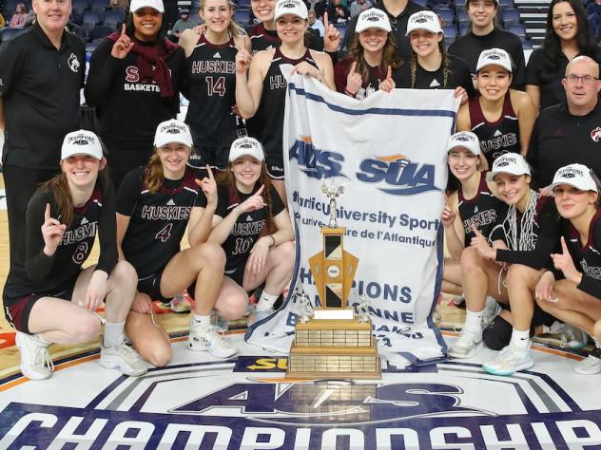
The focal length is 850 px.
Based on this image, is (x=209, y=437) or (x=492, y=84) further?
(x=492, y=84)

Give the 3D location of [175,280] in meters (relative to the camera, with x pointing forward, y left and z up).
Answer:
(4.62, 0.67, -0.30)

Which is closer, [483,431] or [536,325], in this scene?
[483,431]

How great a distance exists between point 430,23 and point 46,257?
7.43 ft

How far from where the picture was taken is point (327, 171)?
15.9ft

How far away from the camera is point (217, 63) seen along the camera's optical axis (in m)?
5.09

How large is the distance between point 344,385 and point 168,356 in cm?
92

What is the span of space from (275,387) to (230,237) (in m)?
1.16

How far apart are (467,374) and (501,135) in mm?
1331

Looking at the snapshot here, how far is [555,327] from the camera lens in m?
4.75

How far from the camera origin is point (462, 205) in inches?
181

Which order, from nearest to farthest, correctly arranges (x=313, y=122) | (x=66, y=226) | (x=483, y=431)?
(x=483, y=431)
(x=66, y=226)
(x=313, y=122)

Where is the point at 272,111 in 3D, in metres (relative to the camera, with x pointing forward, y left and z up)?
(5.04, 0.16, 0.67)

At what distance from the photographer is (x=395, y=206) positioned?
4.69 meters

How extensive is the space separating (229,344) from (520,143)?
1927 mm

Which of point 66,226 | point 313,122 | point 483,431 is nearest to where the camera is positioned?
point 483,431

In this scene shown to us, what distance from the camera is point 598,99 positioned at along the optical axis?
14.6ft

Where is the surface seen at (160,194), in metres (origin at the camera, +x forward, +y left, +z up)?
(4.58, 0.74, 0.16)

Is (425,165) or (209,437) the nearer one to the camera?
(209,437)

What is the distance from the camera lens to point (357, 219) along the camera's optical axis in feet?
15.7

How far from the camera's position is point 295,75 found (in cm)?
477

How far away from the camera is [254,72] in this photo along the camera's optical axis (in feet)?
16.0

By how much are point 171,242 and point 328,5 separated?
35.1 ft
